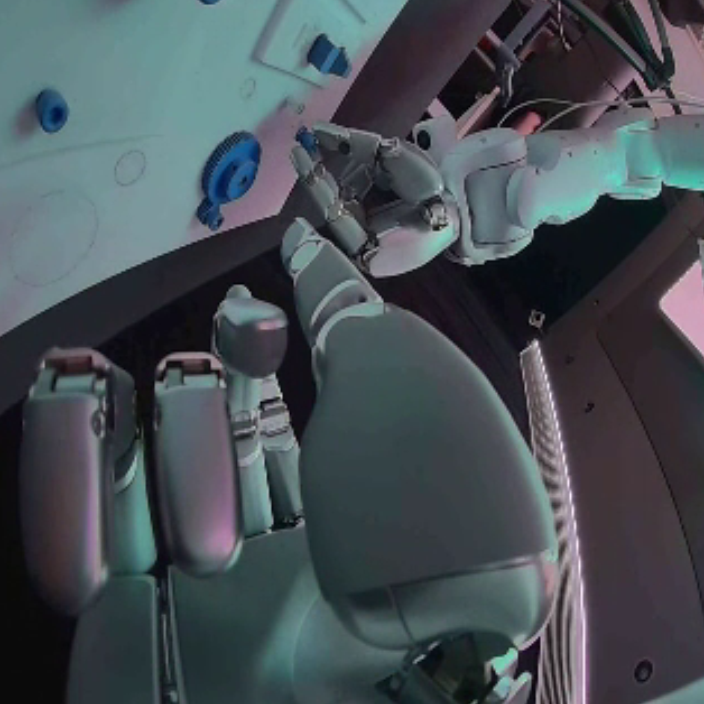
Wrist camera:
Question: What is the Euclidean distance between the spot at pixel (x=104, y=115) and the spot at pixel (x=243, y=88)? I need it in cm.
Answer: 10.9 cm.

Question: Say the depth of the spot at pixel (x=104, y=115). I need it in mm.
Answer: 109 mm.

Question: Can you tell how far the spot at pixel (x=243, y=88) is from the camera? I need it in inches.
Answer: 7.3 in.

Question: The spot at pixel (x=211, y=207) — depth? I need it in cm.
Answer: 24.5 cm.

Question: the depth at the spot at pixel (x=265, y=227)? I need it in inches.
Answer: 16.7 in.

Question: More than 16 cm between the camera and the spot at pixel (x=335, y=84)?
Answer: Yes.

